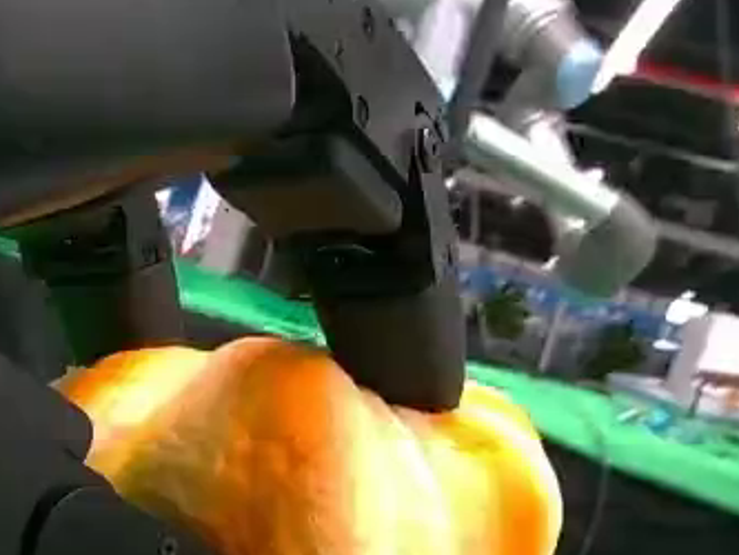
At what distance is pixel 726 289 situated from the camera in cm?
596.4

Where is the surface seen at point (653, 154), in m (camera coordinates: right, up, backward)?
(1.869, 0.804, -6.031)

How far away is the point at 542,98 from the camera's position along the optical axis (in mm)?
1789

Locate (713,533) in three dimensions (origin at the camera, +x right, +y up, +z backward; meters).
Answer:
(0.329, -0.247, -0.836)

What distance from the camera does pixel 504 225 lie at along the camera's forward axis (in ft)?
18.339

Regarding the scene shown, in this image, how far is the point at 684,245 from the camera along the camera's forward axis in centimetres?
599.7

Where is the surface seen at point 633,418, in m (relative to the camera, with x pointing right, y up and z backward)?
(0.295, -0.160, -0.992)

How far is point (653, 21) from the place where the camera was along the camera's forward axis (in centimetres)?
575.2

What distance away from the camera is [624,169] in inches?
239.69

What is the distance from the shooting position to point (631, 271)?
1577 mm

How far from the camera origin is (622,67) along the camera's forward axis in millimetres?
5831

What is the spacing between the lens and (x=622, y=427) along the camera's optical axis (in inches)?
35.65
